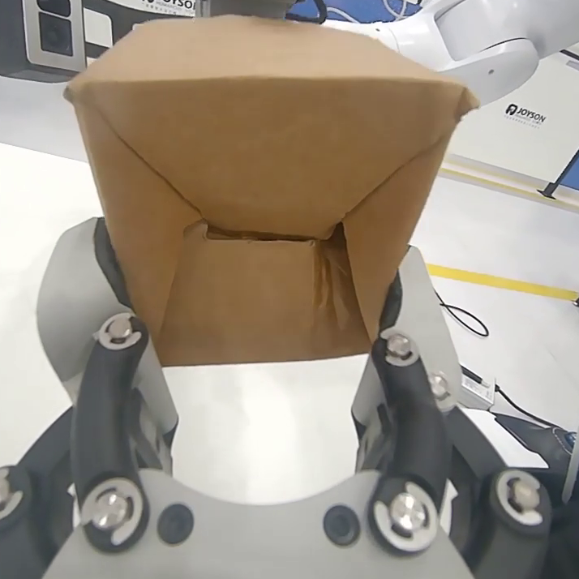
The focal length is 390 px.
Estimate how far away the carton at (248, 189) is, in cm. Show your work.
Physical size ≈ 7.3 cm
Endpoints: (99, 197), (434, 180)
Size in the image = √((434 - 99)² + (197 - 180)²) = 335 px
Depth = focal length × physical size / size in the image = 390 × 7.3 / 335 = 8.5 cm
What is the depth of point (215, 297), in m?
0.104
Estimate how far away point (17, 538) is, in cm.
6.4
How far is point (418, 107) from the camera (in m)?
0.074
